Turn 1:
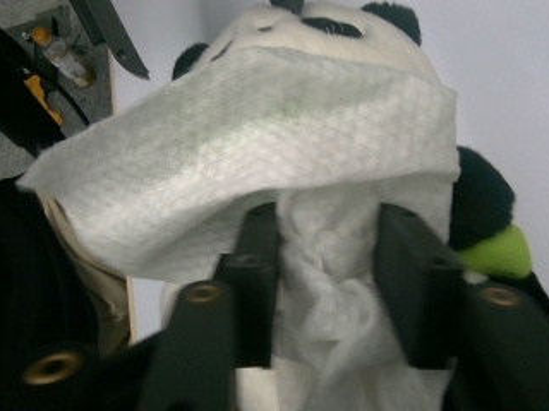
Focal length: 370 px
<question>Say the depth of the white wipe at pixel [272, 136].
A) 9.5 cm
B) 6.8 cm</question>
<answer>A</answer>
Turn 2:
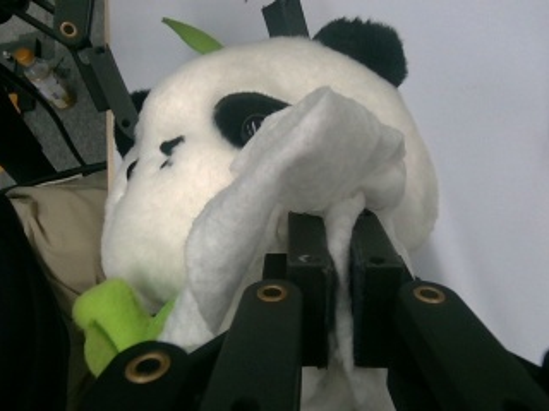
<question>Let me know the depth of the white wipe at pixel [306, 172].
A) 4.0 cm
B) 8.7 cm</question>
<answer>B</answer>
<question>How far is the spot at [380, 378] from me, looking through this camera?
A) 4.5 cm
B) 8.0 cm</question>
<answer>B</answer>
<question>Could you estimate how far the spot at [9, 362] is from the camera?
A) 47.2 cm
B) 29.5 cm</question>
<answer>B</answer>
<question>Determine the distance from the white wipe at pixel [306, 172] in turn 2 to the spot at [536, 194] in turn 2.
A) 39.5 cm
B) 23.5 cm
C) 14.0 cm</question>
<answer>B</answer>
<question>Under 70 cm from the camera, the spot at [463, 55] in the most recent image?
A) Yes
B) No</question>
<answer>A</answer>
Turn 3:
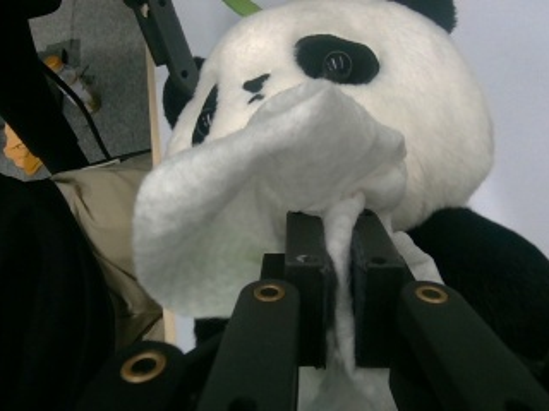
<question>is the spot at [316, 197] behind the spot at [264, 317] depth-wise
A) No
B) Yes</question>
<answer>B</answer>
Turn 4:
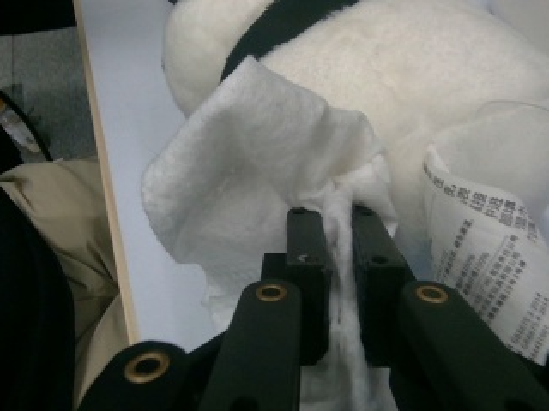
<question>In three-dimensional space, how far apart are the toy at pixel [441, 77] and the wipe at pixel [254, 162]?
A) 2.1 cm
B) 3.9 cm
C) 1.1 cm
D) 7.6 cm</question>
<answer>D</answer>
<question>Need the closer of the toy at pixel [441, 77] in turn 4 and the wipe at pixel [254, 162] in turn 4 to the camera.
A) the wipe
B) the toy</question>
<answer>A</answer>
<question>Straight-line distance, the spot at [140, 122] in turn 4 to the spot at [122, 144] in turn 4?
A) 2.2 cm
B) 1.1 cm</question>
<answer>A</answer>
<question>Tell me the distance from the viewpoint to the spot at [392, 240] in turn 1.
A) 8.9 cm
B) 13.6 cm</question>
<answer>A</answer>
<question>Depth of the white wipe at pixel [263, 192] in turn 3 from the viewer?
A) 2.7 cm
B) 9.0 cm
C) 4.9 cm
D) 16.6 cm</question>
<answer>B</answer>
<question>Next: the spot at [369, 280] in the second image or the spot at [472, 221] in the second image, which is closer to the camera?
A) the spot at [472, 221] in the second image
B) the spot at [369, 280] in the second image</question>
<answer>B</answer>
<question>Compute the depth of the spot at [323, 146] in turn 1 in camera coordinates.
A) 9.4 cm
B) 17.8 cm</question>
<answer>A</answer>
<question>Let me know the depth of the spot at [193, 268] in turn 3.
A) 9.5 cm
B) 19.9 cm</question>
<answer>A</answer>
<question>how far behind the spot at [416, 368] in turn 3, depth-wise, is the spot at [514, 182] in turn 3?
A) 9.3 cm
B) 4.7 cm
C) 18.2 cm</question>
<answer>C</answer>
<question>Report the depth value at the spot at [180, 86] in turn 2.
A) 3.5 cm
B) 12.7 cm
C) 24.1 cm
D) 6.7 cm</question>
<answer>B</answer>
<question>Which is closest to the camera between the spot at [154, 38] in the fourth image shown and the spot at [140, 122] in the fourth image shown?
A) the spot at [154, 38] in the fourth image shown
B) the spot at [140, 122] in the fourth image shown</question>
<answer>B</answer>
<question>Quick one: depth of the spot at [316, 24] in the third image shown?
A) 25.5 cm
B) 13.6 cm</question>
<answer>B</answer>
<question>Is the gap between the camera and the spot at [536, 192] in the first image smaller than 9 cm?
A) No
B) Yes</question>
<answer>A</answer>
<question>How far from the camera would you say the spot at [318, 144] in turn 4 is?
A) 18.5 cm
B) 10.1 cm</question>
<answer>B</answer>
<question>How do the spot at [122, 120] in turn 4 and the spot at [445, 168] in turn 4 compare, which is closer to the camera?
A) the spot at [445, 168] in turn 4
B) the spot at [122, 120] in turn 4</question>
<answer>A</answer>
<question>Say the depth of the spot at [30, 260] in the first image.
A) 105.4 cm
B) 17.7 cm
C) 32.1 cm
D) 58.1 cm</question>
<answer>C</answer>
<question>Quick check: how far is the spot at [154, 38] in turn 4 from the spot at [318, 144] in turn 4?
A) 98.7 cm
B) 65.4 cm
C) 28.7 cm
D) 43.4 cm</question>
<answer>C</answer>
